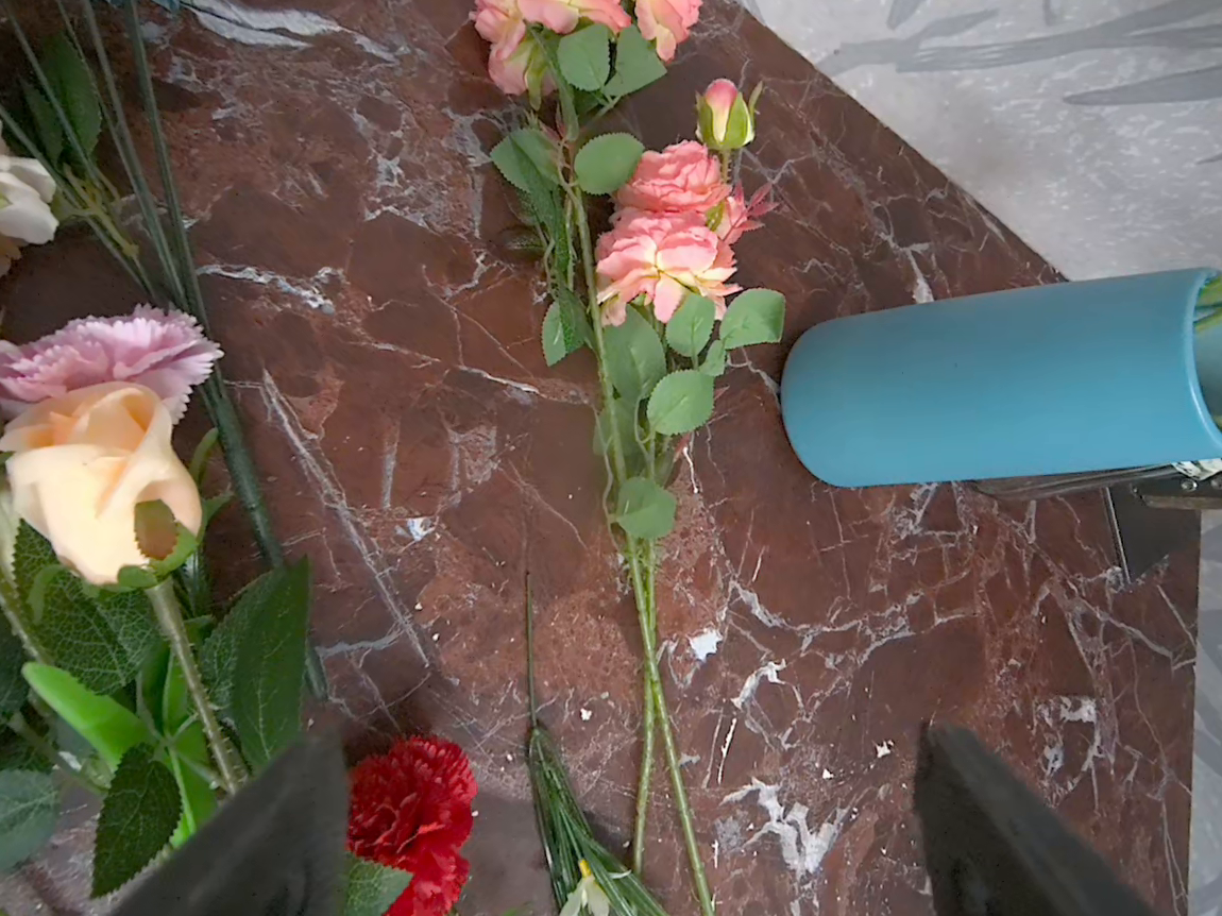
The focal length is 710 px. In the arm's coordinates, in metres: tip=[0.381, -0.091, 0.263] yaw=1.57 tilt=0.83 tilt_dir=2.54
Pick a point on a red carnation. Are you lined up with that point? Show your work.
Red carnation: pixel (414, 815)
Going straight down, the gripper lands at: (323, 589)
Gap right in the image ≈ 0.030 m
Gap up in the image ≈ -0.075 m
Image right, in the arm's axes = (cos(yaw), sin(yaw)) = (cos(1.57), sin(1.57)) = (0.001, 1.000)
Image up, in the arm's axes = (-sin(yaw), cos(yaw)) = (-1.000, 0.001)
Move = gap right · image right + gap up · image up = 0.030 · (0.001, 1.000) + (-0.075) · (-1.000, 0.001) = (0.075, 0.030) m
Target = tip + move = (0.381, -0.091) + (0.075, 0.030) = (0.456, -0.061) m
Distance to move = √(0.075² + 0.030²) = 0.081 m
Lined up (within 0.02 m)? 0.081 ≥ 0.02, so no
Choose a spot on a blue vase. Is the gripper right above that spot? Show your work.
Blue vase: pixel (1005, 378)
Going straight down, the gripper lands at: (323, 589)
Gap right in the image ≈ 0.259 m
Gap up in the image ≈ 0.085 m
Image right, in the arm's axes = (cos(yaw), sin(yaw)) = (cos(1.57), sin(1.57)) = (0.001, 1.000)
Image up, in the arm's axes = (-sin(yaw), cos(yaw)) = (-1.000, 0.001)
Move = gap right · image right + gap up · image up = 0.259 · (0.001, 1.000) + 0.085 · (-1.000, 0.001) = (-0.085, 0.259) m
Target = tip + move = (0.381, -0.091) + (-0.085, 0.259) = (0.296, 0.168) m
Distance to move = √((-0.085)² + 0.259²) = 0.273 m
Lined up (within 0.02 m)? 0.273 ≥ 0.02, so no
